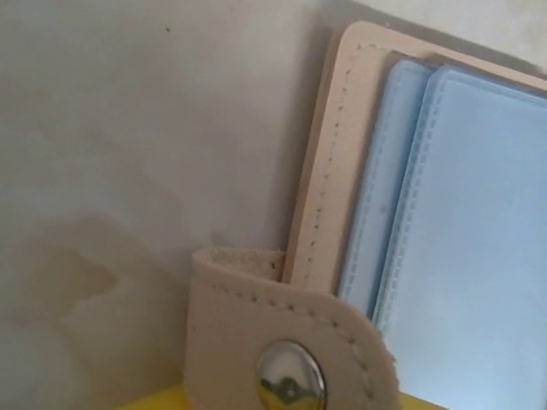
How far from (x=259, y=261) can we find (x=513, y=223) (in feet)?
0.169

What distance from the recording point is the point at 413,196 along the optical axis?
90mm

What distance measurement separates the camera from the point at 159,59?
77mm

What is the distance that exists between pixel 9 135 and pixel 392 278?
65 millimetres

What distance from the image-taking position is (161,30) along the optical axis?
0.077 m

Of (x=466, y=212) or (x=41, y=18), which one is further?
(x=466, y=212)

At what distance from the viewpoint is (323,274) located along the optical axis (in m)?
0.089

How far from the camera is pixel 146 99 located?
78 mm

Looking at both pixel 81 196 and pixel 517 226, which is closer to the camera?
pixel 81 196

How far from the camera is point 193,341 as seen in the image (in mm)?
72

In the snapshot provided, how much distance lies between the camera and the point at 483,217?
0.097 meters

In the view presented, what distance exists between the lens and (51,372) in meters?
0.079

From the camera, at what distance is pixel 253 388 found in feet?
0.205

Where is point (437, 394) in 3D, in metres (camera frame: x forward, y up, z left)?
(0.099, -0.037, -0.032)

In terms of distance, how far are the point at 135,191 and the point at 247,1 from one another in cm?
3.5

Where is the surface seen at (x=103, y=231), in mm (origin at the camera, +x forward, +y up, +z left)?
(79, -4, 26)

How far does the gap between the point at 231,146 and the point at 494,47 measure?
61 millimetres

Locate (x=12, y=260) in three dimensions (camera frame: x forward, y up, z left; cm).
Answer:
(7.4, -0.8, 3.8)
